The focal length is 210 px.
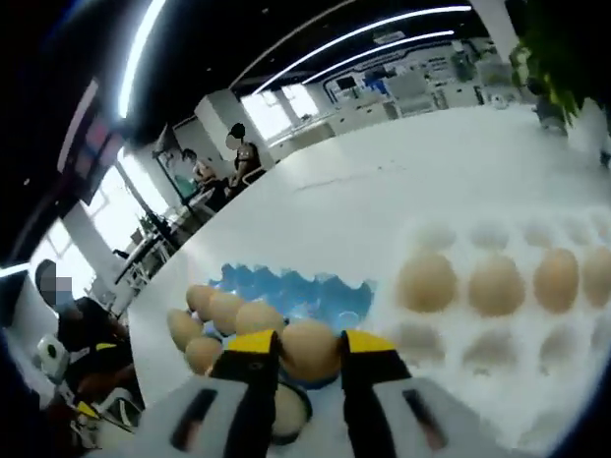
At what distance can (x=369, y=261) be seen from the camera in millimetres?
253

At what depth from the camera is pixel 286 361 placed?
9.6 centimetres

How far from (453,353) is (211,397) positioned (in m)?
0.150

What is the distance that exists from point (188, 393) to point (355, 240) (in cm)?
29.5

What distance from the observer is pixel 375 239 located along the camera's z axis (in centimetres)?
27.7

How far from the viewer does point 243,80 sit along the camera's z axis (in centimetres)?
315.1

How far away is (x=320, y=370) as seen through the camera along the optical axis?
9.3cm

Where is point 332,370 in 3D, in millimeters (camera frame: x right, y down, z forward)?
(14, 78, 94)

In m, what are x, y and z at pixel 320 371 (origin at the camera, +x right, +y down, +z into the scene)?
(0.008, 0.077, 0.093)

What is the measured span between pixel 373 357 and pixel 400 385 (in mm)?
24

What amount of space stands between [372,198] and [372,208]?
38mm

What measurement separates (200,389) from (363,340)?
8.0cm

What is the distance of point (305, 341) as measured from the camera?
9.5 cm

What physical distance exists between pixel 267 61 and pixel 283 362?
454.6 cm

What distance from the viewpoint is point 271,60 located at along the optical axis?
307.4 centimetres

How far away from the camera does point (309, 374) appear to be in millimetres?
93

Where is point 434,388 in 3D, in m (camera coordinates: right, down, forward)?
(0.046, 0.057, 0.046)

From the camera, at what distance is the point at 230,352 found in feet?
0.255
